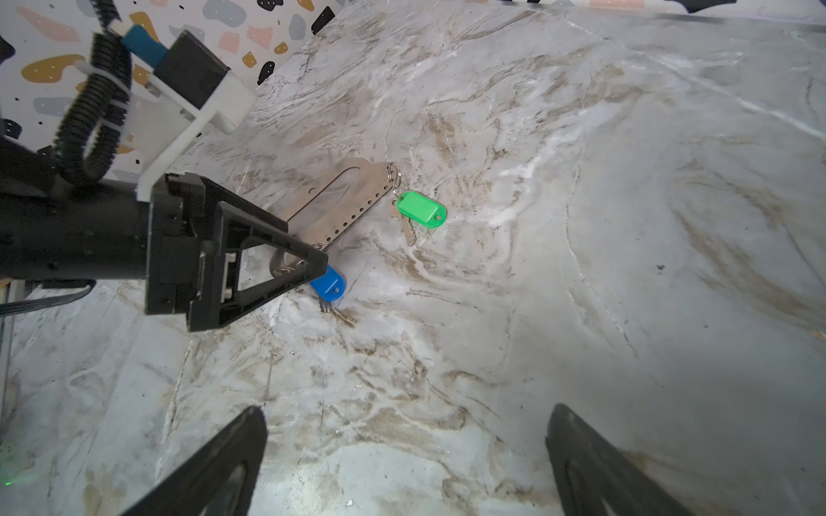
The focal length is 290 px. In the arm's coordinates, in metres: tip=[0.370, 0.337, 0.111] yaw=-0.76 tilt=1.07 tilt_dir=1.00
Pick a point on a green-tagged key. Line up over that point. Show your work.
Green-tagged key: at (414, 205)
Going straight down, the gripper lands at: (454, 434)
Error right in the picture ≈ -0.016 m
Error up in the picture ≈ 0.160 m
Picture right, in the arm's axes = (cos(yaw), sin(yaw)) = (cos(-0.76), sin(-0.76)) = (0.725, -0.689)
Picture up, in the arm's axes = (-sin(yaw), cos(yaw)) = (0.689, 0.725)
Move = error right · picture right + error up · picture up = -0.016 · (0.725, -0.689) + 0.160 · (0.689, 0.725) = (0.099, 0.127) m
Target = tip + move = (0.370, 0.337) + (0.099, 0.127) = (0.469, 0.464) m
Distance to move = √(0.099² + 0.127²) = 0.161 m
Already lined up (within 0.02 m)? 0.161 ≥ 0.02, so no
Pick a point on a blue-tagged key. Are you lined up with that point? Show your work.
Blue-tagged key: at (328, 285)
Going straight down, the gripper lands at: (454, 434)
Error right in the picture ≈ -0.088 m
Error up in the picture ≈ 0.097 m
Picture right, in the arm's axes = (cos(yaw), sin(yaw)) = (cos(-0.76), sin(-0.76)) = (0.725, -0.689)
Picture up, in the arm's axes = (-sin(yaw), cos(yaw)) = (0.689, 0.725)
Move = error right · picture right + error up · picture up = -0.088 · (0.725, -0.689) + 0.097 · (0.689, 0.725) = (0.003, 0.131) m
Target = tip + move = (0.370, 0.337) + (0.003, 0.131) = (0.373, 0.468) m
Distance to move = √(0.003² + 0.131²) = 0.131 m
Lined up (within 0.02 m)? 0.131 ≥ 0.02, so no
